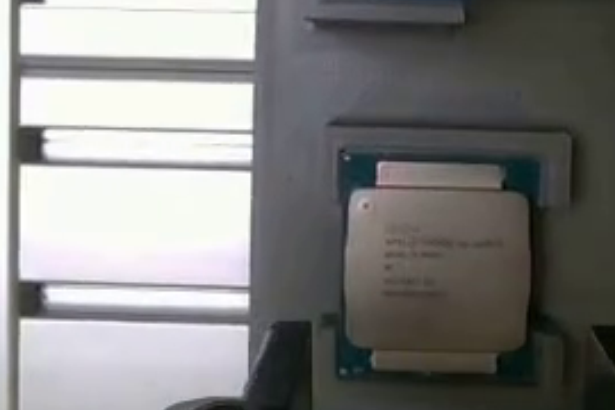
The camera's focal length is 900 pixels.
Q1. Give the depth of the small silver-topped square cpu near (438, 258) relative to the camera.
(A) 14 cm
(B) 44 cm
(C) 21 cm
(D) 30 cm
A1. (C) 21 cm

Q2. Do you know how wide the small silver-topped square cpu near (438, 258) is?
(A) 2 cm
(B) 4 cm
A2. (B) 4 cm

